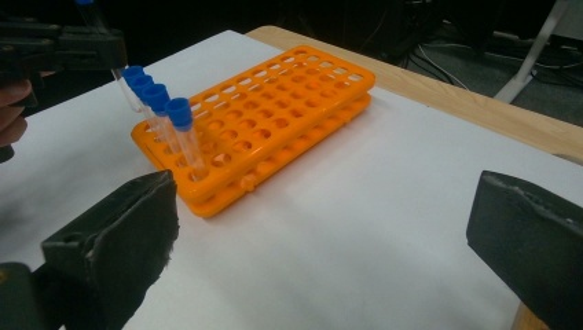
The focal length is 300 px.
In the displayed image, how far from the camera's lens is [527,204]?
0.068 meters

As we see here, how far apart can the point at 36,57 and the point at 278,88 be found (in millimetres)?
207

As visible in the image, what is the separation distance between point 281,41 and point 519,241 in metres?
0.552

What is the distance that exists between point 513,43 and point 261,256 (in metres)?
2.120

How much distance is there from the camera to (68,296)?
57 millimetres

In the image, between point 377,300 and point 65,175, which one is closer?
point 377,300

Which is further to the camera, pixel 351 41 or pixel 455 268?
pixel 351 41

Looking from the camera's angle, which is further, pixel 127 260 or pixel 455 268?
pixel 455 268

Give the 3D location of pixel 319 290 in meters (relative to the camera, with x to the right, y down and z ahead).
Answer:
(0.021, 0.094, 0.221)

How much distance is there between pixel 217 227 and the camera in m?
0.266

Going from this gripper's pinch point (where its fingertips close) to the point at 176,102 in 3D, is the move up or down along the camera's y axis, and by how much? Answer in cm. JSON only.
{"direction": "up", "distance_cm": 4.9}

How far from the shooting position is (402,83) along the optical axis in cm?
44.1

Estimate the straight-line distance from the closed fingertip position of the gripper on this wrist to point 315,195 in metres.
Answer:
0.173

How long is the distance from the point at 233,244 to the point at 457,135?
26.1cm

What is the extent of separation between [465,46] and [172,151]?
198.2 cm

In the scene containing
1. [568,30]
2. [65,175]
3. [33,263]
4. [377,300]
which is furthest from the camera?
[568,30]

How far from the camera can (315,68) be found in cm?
35.4

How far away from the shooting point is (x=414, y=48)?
68.47 inches

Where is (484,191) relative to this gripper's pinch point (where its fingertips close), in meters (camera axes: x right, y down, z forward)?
(0.043, 0.001, -0.034)

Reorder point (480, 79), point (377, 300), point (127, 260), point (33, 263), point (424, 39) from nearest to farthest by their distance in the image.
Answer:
point (127, 260)
point (377, 300)
point (33, 263)
point (480, 79)
point (424, 39)

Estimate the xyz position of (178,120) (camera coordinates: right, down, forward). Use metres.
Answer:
(-0.075, -0.030, 0.199)

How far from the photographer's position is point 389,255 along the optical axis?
0.237 meters

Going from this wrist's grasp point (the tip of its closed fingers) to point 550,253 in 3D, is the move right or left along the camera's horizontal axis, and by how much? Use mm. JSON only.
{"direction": "right", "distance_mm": 47}

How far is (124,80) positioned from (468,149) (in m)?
0.333

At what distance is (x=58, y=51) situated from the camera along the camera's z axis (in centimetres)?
21.0

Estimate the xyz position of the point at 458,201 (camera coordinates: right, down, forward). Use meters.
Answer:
(0.150, 0.033, 0.267)

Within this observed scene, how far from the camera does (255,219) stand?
269mm
